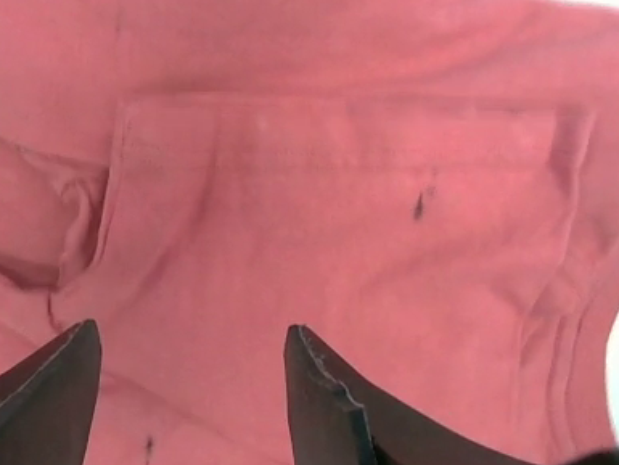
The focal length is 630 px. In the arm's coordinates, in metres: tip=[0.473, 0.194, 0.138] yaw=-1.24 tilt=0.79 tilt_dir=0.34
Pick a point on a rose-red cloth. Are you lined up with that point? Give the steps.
Rose-red cloth: pixel (15, 106)
Where the gripper would land if it went straight down: (204, 283)
Error right in the picture ≈ -0.073 m
Error up in the picture ≈ 0.070 m
Picture right, in the arm's axes = (cos(yaw), sin(yaw)) = (cos(-1.24), sin(-1.24)) = (0.325, -0.946)
Picture up, in the arm's axes = (-sin(yaw), cos(yaw)) = (0.946, 0.325)
Move = error right * picture right + error up * picture up = -0.073 * (0.325, -0.946) + 0.070 * (0.946, 0.325) = (0.042, 0.092) m
New position = tip + move = (0.473, 0.194) + (0.042, 0.092) = (0.515, 0.286) m
Distance to move = sqrt(0.042^2 + 0.092^2) = 0.101 m
Lined up (within 0.02 m)? 0.101 >= 0.02, so no
